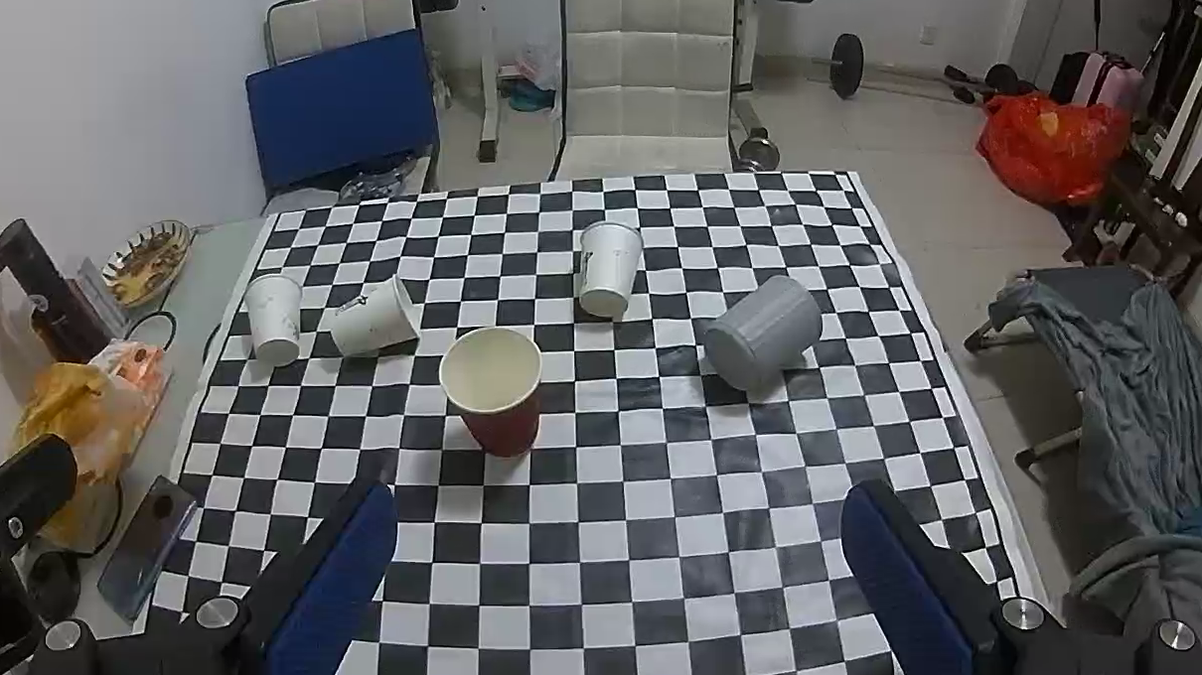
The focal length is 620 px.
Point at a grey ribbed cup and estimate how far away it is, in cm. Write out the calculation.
Position in the image: (761, 332)
Endpoints: (722, 380), (809, 292)
Apparent span = sqrt((809 - 722)^2 + (380 - 292)^2) = 124 px
Actual span ≈ 13.0 cm
Depth = focal length * actual span / apparent span = 620 * 13.0 / 124 = 65.0 cm
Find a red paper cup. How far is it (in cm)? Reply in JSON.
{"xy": [498, 392], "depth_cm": 52.6}
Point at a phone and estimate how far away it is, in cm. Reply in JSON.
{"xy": [146, 548], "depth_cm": 47.8}
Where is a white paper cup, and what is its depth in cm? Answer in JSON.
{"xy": [370, 316], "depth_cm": 62.9}
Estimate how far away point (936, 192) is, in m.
2.104
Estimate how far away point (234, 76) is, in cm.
114.5
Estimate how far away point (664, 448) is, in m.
0.598
